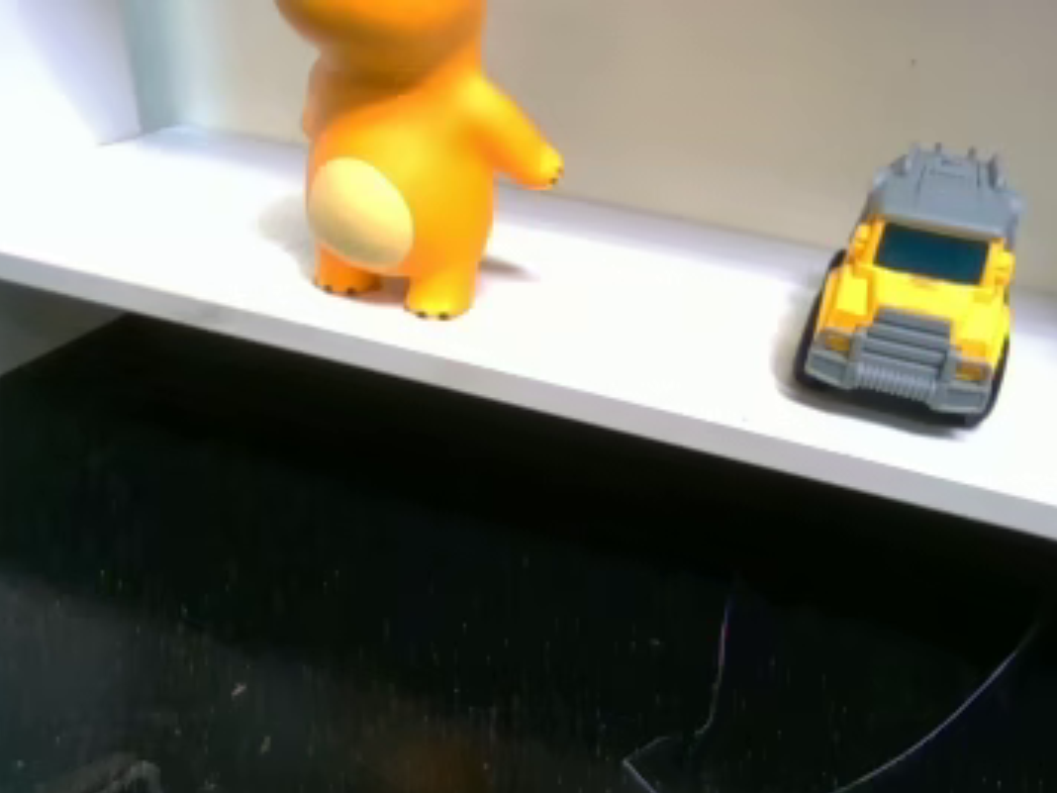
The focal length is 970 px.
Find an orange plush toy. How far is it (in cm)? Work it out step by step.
Location: (414, 123)
Endpoints: (310, 166), (539, 136)
Span in the image = sqrt((539 - 310)^2 + (166 - 136)^2) = 231 px
Real span: about 7.7 cm
Distance from the camera = focal length * real span / span in the image = 970 * 7.7 / 231 = 32.3 cm
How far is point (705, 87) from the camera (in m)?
0.431
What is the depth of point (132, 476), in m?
0.409
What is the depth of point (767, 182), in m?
0.445
